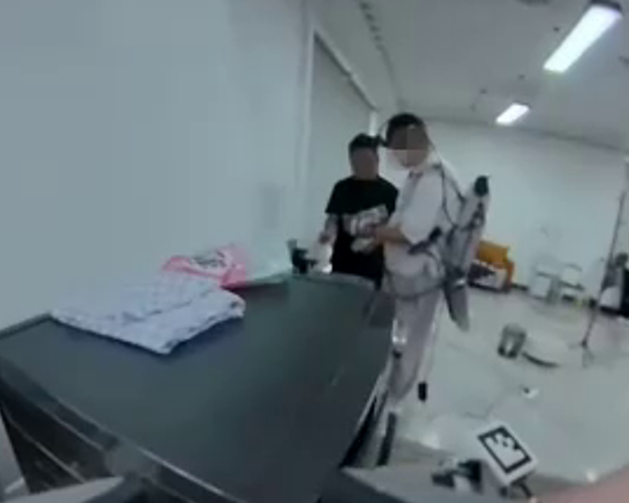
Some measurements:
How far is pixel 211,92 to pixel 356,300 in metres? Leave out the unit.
0.968
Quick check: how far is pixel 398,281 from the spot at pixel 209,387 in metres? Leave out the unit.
1.582
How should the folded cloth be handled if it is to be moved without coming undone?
Support it from underneath and keep it level.
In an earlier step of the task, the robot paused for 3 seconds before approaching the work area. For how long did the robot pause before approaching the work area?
The robot paused for 3 seconds.
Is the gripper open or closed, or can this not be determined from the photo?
It cannot be determined.
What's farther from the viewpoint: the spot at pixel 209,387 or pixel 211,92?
pixel 211,92
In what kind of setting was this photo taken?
An indoor room with white walls.
